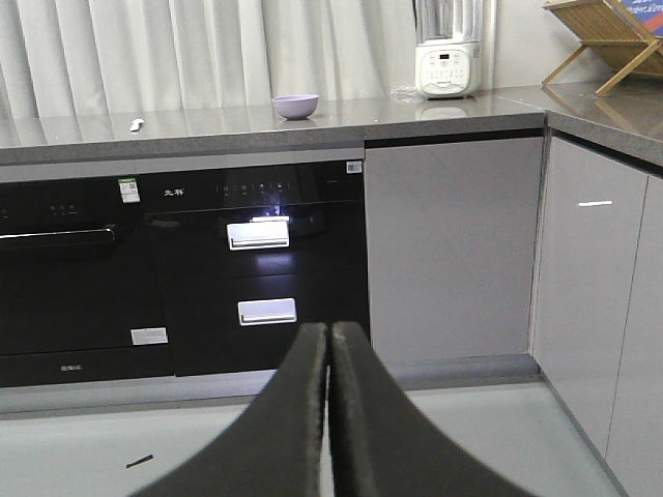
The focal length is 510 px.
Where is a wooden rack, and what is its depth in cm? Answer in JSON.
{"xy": [611, 35], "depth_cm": 149.7}
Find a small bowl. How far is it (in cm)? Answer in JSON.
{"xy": [296, 105], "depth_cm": 138.5}
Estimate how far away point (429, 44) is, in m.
1.591
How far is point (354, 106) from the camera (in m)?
1.627
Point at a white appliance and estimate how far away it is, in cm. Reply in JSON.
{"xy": [449, 68], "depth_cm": 157.9}
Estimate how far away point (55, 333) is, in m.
1.476
